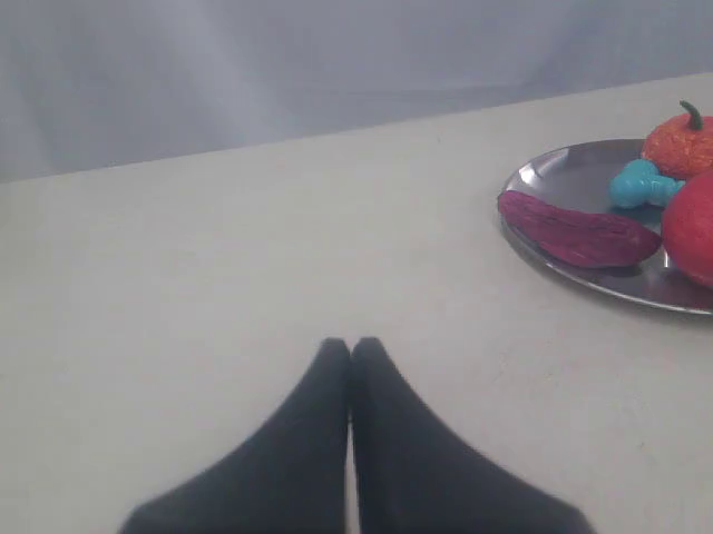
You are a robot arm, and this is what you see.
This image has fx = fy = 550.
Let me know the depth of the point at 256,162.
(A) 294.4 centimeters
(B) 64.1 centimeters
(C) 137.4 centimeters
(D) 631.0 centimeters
B
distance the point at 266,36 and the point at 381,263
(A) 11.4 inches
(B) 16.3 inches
B
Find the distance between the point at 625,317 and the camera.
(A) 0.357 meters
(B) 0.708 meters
A
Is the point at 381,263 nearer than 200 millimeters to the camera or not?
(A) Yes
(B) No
B
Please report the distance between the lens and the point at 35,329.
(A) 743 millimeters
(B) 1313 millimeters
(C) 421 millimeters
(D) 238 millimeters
C
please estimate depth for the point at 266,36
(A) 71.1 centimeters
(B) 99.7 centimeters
A
